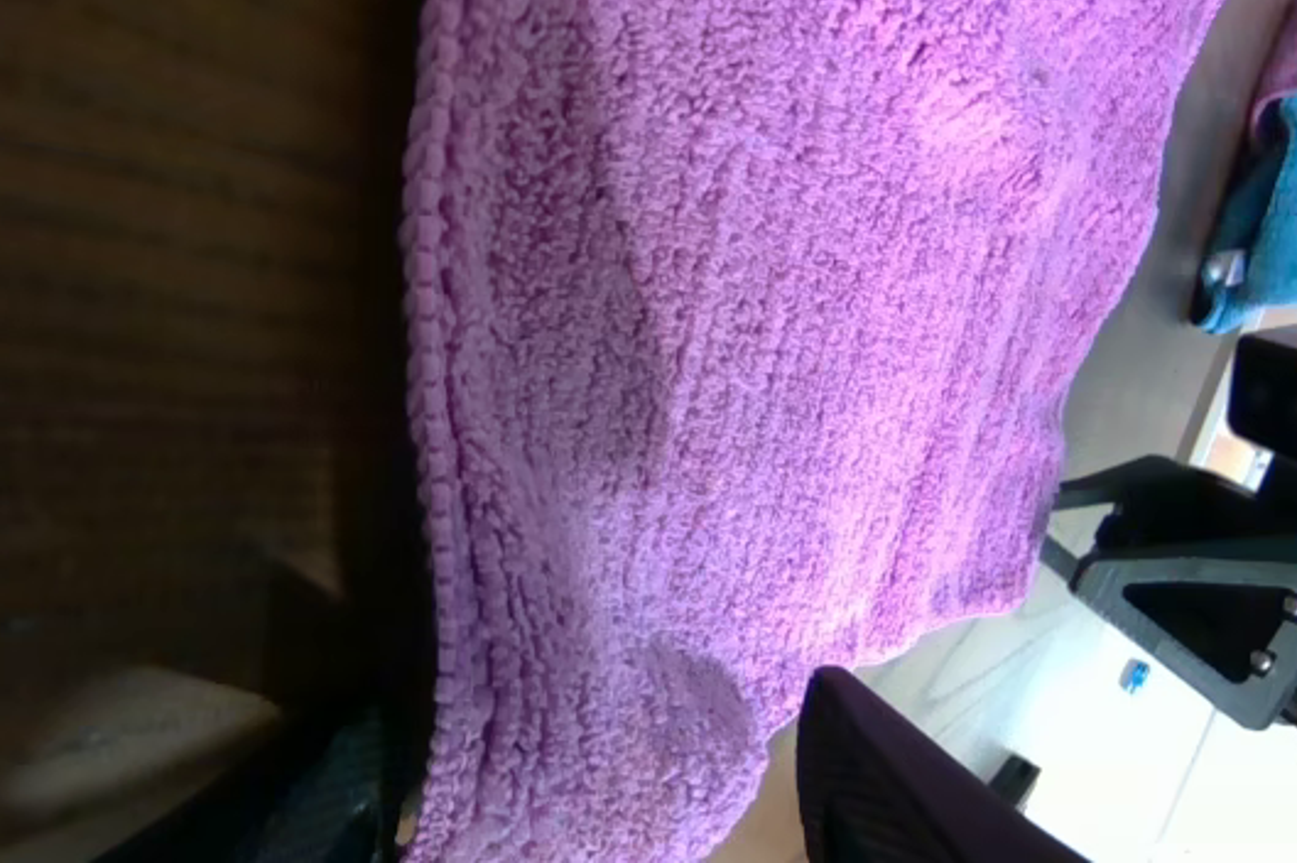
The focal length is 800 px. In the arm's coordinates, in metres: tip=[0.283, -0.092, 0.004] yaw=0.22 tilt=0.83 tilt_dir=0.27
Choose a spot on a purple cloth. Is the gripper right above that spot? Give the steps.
Purple cloth: at (780, 190)
Going straight down, the gripper lands at: (581, 701)
Error right in the image ≈ 0.059 m
Error up in the image ≈ 0.052 m
Image right, in the arm's axes = (cos(yaw), sin(yaw)) = (cos(0.22), sin(0.22)) = (0.976, 0.218)
Image up, in the arm's axes = (-sin(yaw), cos(yaw)) = (-0.218, 0.976)
Move = error right × image right + error up × image up = 0.059 × (0.976, 0.218) + 0.052 × (-0.218, 0.976) = (0.046, 0.064) m
New position = tip + move = (0.283, -0.092) + (0.046, 0.064) = (0.329, -0.028) m
Length of the move = √(0.046² + 0.064²) = 0.079 m
Lined up (within 0.02 m)? 0.079 ≥ 0.02, so no
